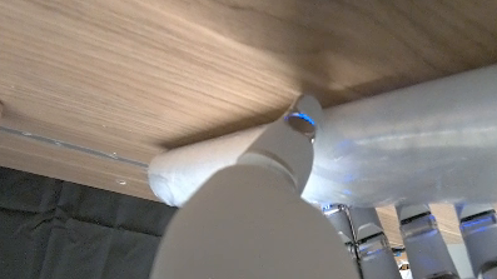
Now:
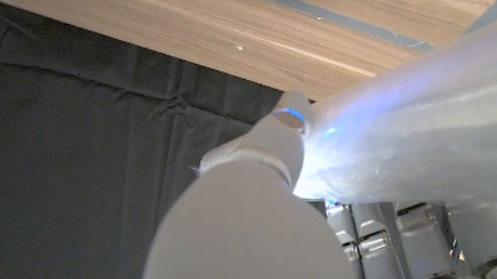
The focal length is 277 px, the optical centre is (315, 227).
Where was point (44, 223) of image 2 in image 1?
out of view
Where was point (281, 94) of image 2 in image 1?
hidden
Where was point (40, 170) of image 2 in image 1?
out of view
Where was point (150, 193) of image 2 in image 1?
out of view
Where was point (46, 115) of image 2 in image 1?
out of view
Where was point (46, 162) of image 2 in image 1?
out of view
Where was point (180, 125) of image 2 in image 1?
[59, 240]
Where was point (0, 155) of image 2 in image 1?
out of view
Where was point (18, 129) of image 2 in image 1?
out of view
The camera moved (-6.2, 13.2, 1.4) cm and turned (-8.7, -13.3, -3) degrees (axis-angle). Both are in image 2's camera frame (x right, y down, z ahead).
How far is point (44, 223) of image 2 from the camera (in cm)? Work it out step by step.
Match in image 1: out of view, so can't triangulate
Depth ≈ 70.0 cm
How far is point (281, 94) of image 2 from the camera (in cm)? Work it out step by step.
Match in image 1: hidden, so can't triangulate
Depth ≈ 66.9 cm
